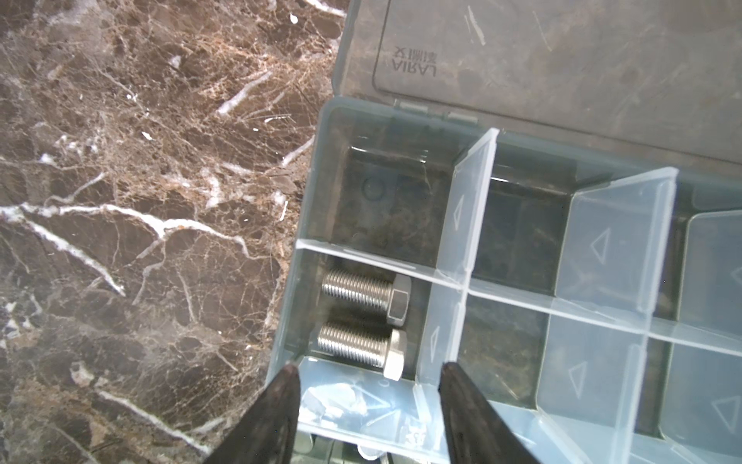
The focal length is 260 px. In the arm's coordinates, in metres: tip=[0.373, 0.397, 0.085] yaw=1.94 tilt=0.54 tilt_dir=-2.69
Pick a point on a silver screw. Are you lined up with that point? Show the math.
Silver screw: pixel (380, 352)
Where the gripper would land: (376, 331)
Offset right in the image ≈ 0.003 m
Offset up in the image ≈ -0.008 m
Image right, in the arm's axes = (cos(yaw), sin(yaw)) = (cos(1.94), sin(1.94)) = (-0.361, 0.933)
Image up, in the arm's axes = (-sin(yaw), cos(yaw)) = (-0.933, -0.361)
Move = offset right · image right + offset up · image up = 0.003 · (-0.361, 0.933) + (-0.008) · (-0.933, -0.361) = (0.006, 0.006) m
Target = tip + move = (0.373, 0.397) + (0.006, 0.006) = (0.379, 0.403) m
Distance to move = √(0.006² + 0.006²) = 0.008 m
Lined up (within 0.02 m)? 0.008 < 0.02, so yes
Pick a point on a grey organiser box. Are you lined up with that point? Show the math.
Grey organiser box: pixel (560, 226)
Where the gripper would land: (376, 331)
Offset right in the image ≈ 0.113 m
Offset up in the image ≈ 0.058 m
Image right, in the arm's axes = (cos(yaw), sin(yaw)) = (cos(1.94), sin(1.94)) = (-0.361, 0.933)
Image up, in the arm's axes = (-sin(yaw), cos(yaw)) = (-0.933, -0.361)
Move = offset right · image right + offset up · image up = 0.113 · (-0.361, 0.933) + 0.058 · (-0.933, -0.361) = (-0.095, 0.084) m
Target = tip + move = (0.373, 0.397) + (-0.095, 0.084) = (0.278, 0.481) m
Distance to move = √((-0.095)² + 0.084²) = 0.127 m
Lined up (within 0.02 m)? 0.127 ≥ 0.02, so no
